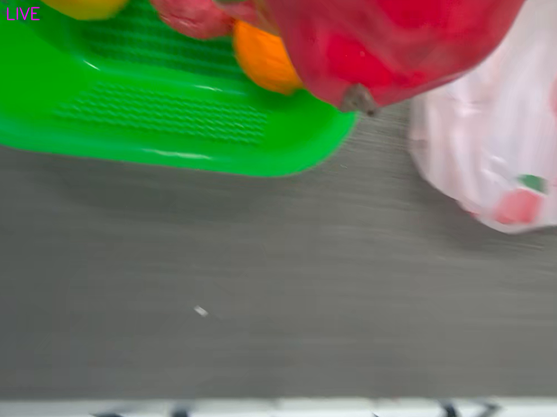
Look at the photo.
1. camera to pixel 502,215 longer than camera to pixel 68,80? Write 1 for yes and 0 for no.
0
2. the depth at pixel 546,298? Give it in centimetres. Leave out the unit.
44
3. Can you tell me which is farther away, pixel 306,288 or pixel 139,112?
pixel 306,288
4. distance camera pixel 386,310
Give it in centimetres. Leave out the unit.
45
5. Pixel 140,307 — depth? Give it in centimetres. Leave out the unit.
45
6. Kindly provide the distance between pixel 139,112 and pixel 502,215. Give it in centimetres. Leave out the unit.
31
